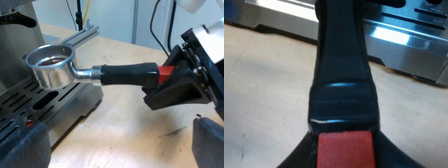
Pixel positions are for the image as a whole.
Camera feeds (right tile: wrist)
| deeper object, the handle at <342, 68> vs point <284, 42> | Point <284, 42>. |
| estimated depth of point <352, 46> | 10.1 centimeters. |
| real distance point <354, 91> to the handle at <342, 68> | 1.3 centimeters. |
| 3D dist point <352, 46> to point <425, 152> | 17.8 centimeters. |
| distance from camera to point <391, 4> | 25.2 centimeters. |
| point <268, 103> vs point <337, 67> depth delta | 16.6 centimeters. |
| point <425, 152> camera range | 23.0 centimeters. |
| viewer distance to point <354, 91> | 8.7 centimeters. |
